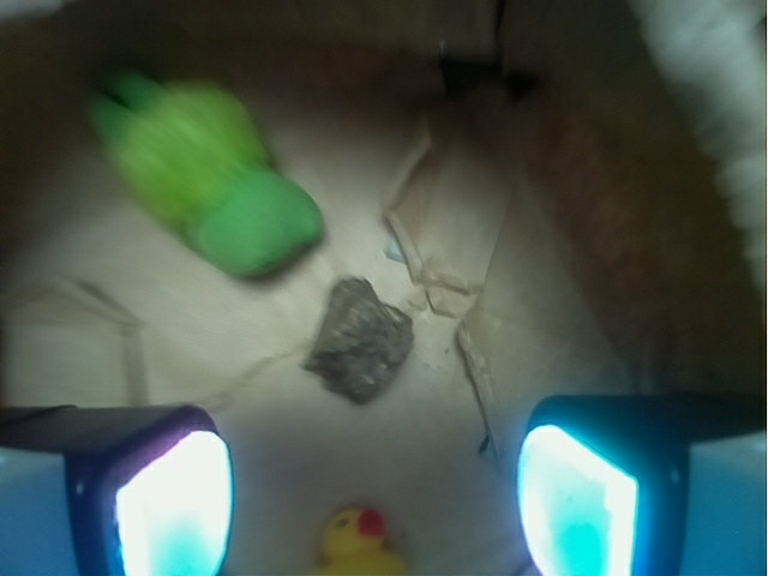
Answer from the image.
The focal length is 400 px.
Suppose the rock stays put and the fuzzy green plush toy gets nudged toward it. Seen from the camera, does the fuzzy green plush toy slide right or left? right
With columns numbered from the right edge, is the column shift that would bring the fuzzy green plush toy to the centre negative or positive? negative
Would the rock have a smaller row number than the yellow duck in an image array where row 0 is the top? yes
